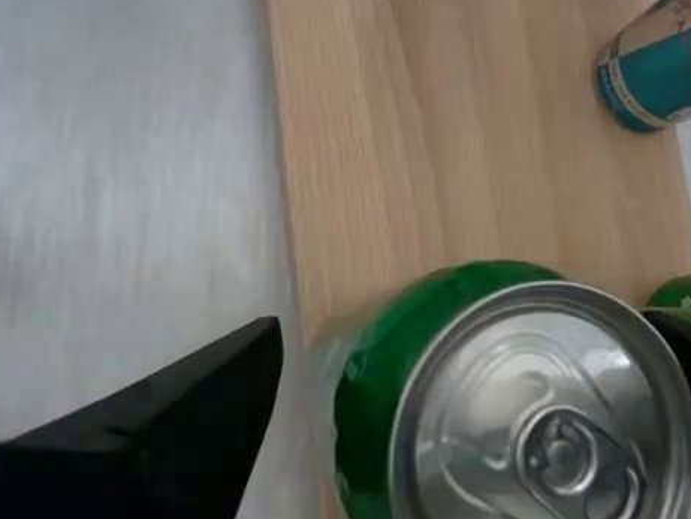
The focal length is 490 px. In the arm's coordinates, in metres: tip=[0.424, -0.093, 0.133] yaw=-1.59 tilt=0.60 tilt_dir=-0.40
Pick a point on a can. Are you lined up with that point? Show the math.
Can: pixel (509, 425)
Where the gripper would land, going straight down: (460, 346)
Error right in the image ≈ -0.005 m, after correcting for the viewing angle (in raw pixels, the point is right of the landing spot)
Error up in the image ≈ -0.013 m
Image right, in the arm's axes = (cos(yaw), sin(yaw)) = (cos(-1.59), sin(-1.59)) = (-0.019, -1.000)
Image up, in the arm's axes = (-sin(yaw), cos(yaw)) = (1.000, -0.019)
Move = error right * image right + error up * image up = -0.005 * (-0.019, -1.000) + (-0.013) * (1.000, -0.019) = (-0.013, 0.005) m
New position = tip + move = (0.424, -0.093) + (-0.013, 0.005) = (0.411, -0.088) m
Distance to move = sqrt((-0.013)^2 + 0.005^2) = 0.014 m
Lined up (within 0.02 m)? 0.014 < 0.02, so yes
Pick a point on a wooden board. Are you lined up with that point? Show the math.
Wooden board: pixel (462, 159)
Where the gripper would land, going straight down: (460, 346)
Error right in the image ≈ 0.031 m
Error up in the image ≈ 0.083 m
Image right, in the arm's axes = (cos(yaw), sin(yaw)) = (cos(-1.59), sin(-1.59)) = (-0.019, -1.000)
Image up, in the arm's axes = (-sin(yaw), cos(yaw)) = (1.000, -0.019)
Move = error right * image right + error up * image up = 0.031 * (-0.019, -1.000) + 0.083 * (1.000, -0.019) = (0.082, -0.033) m
New position = tip + move = (0.424, -0.093) + (0.082, -0.033) = (0.506, -0.126) m
Distance to move = sqrt(0.082^2 + (-0.033)^2) = 0.088 m
Lined up (within 0.02 m)? 0.088 >= 0.02, so no
